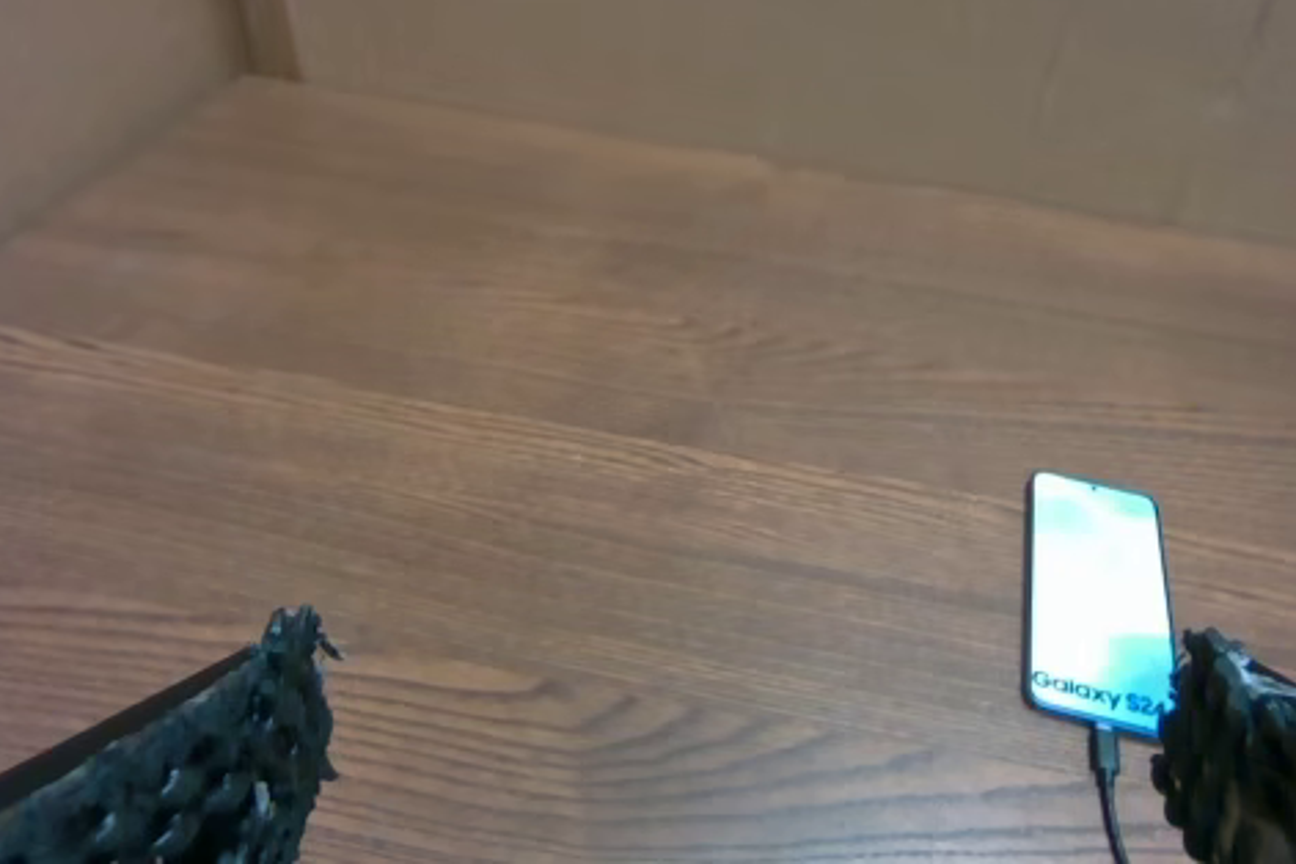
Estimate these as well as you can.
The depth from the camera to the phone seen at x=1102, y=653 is 451 millimeters.
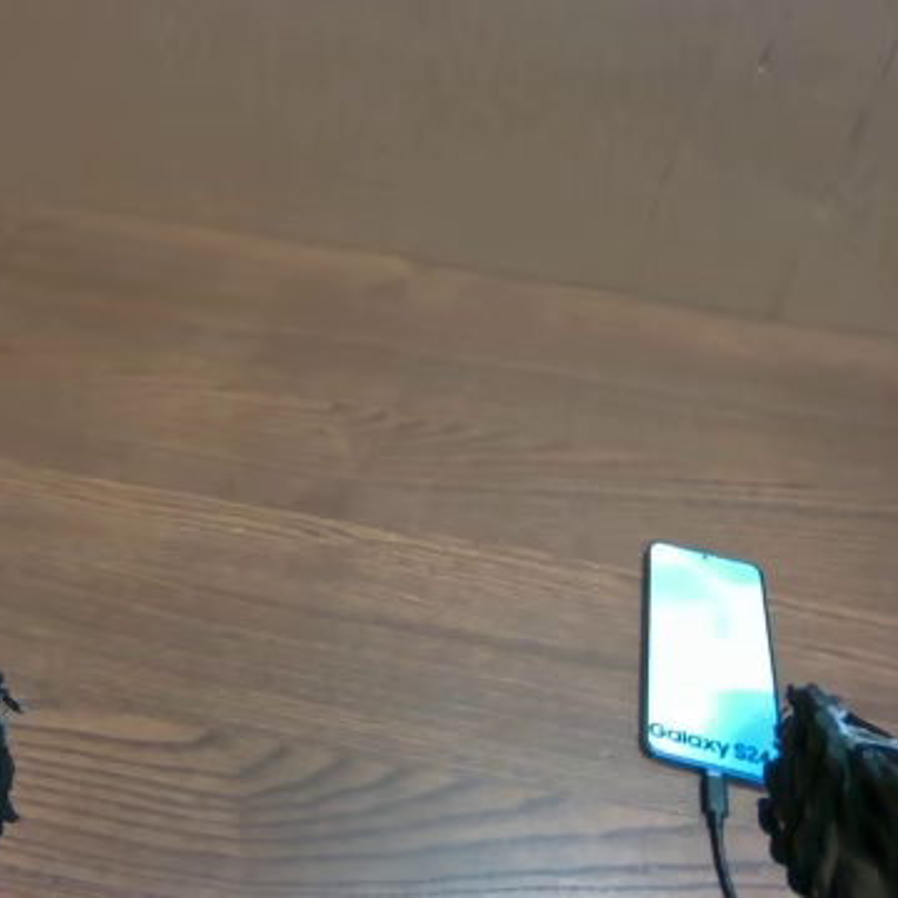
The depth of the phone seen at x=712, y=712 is 449 millimeters.
